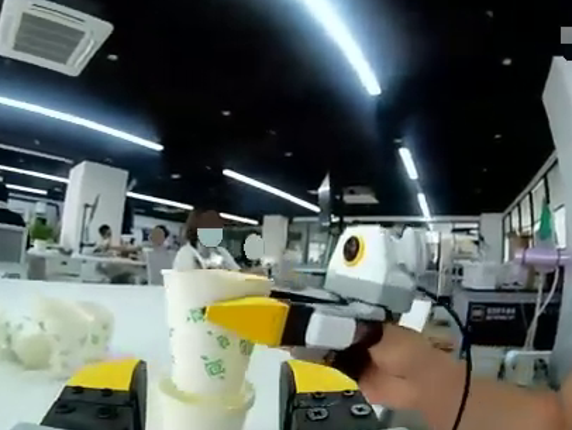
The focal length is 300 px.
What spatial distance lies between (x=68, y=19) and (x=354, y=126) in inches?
125.80

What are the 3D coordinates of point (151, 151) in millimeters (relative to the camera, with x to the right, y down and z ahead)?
(-2075, -1025, 4276)

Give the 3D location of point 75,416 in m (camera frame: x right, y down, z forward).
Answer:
(-0.055, 0.057, 0.053)

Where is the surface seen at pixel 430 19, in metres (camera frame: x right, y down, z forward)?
(1.226, -1.495, 1.766)

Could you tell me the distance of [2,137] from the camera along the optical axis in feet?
10.239

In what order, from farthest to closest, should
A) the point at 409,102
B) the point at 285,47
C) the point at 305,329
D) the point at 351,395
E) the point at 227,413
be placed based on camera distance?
the point at 409,102
the point at 285,47
the point at 305,329
the point at 227,413
the point at 351,395

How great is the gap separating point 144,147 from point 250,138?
1671 millimetres

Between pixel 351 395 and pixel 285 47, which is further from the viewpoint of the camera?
pixel 285 47

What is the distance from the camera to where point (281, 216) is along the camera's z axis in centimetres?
557.9

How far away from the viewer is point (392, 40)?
2.088m

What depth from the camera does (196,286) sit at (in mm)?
168

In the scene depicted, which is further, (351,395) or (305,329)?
(305,329)

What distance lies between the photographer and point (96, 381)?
2.87 inches

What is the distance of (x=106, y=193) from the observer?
4483mm

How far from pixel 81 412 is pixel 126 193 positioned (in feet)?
18.180

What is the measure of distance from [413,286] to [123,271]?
10.900ft

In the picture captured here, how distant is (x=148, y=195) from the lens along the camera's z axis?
16.308ft

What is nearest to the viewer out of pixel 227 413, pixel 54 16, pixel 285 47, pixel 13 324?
pixel 227 413

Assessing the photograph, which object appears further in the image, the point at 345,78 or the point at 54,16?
the point at 345,78

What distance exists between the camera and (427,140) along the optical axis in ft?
12.014

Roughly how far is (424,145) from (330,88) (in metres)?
1.816

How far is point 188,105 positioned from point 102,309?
125.25 inches

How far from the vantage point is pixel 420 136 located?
3588 millimetres
